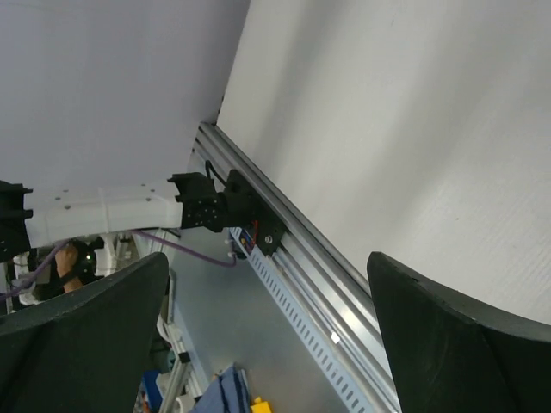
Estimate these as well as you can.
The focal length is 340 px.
Query: Now find how far the point at (420, 372) is from the point at (472, 326). Measure in centimeters. A rough figure will do. Reply in plain English.
Result: approx 3 centimeters
Query: Work out how far the point at (99, 47) is from the camera's viewpoint. Measure in centimeters. A rough figure will do. Reply in plain English.
Result: About 62 centimeters from the camera.
Query: How distant is the point at (369, 394) from the point at (429, 136)? Measure in centimeters. A rough figure will do. Reply in plain English.
Result: Estimated: 31 centimeters.
Query: In three-dimensional space, how far apart are the point at (99, 47) and the point at (524, 199)? Measure in centimeters. A rough figure will do. Reply in plain English.
Result: About 70 centimeters, straight-line.
Query: Work out how far the point at (369, 394) is from the camera's viewpoint. Measure in centimeters. A rough figure will do. Reply in plain English.
Result: That's 41 centimeters.
Query: Identify whichever of the point at (420, 372) and the point at (532, 73) lies farther from the camera. Reply in plain English.
Result: The point at (532, 73) is farther.
